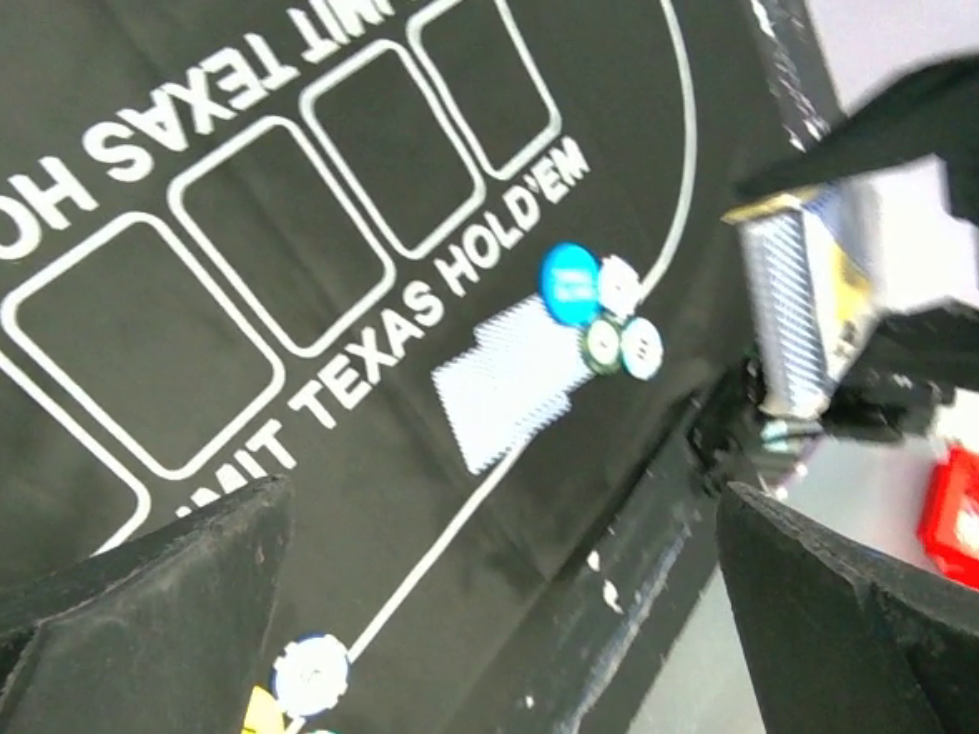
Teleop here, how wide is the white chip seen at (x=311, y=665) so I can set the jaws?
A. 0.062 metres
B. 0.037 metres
B
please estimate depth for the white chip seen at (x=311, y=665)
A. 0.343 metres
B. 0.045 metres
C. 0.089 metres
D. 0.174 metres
A
